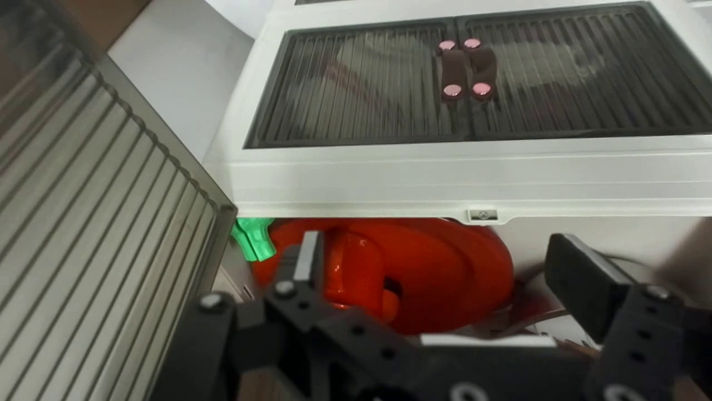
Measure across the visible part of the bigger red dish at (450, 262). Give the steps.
True span ~ 25.1 cm
Edges: (253, 276), (513, 276)
Span in the image = 513 - 253 = 260 px
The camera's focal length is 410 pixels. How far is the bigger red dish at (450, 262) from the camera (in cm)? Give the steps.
Distance from the camera = focal length * true span / span in the image = 410 * 25.1 / 260 = 39.6 cm
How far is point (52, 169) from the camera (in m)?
0.197
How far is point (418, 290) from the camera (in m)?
0.427
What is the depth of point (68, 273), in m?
0.200
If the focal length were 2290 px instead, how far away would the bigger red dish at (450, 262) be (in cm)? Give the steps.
Distance from the camera = focal length * true span / span in the image = 2290 * 25.1 / 260 = 221.1 cm
